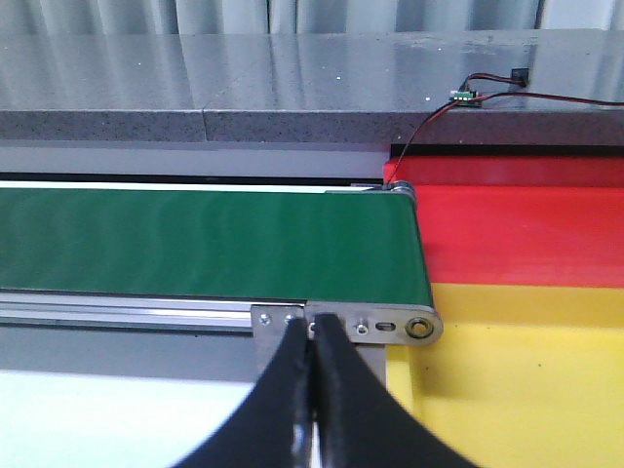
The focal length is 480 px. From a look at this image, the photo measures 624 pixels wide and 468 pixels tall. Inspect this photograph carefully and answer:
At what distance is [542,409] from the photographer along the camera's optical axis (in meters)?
0.30

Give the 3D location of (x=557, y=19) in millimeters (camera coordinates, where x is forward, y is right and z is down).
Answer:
(992, 508, -415)

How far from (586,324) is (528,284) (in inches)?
2.00

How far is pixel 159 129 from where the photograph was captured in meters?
0.59

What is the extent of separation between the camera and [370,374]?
85 millimetres

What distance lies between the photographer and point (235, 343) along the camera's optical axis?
13.91 inches

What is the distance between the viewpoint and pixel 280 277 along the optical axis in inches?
12.29

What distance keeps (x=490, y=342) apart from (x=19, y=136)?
601 millimetres

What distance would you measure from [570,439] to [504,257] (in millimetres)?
188

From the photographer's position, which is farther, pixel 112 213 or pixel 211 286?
pixel 112 213

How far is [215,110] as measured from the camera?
1.854 feet

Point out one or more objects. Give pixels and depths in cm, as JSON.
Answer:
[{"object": "yellow tray", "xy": [526, 380], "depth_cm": 31.7}, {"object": "silver metal rail", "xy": [126, 312], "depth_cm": 30.3}, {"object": "red tray", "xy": [526, 234], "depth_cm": 47.5}, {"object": "flat green belt", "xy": [205, 244], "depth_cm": 35.2}]

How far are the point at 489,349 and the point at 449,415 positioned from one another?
0.07 metres

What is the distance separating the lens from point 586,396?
0.30m

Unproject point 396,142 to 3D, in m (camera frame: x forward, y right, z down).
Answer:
(0.551, 0.100, -0.092)

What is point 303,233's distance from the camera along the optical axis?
0.36m

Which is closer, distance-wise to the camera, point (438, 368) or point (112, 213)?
point (438, 368)
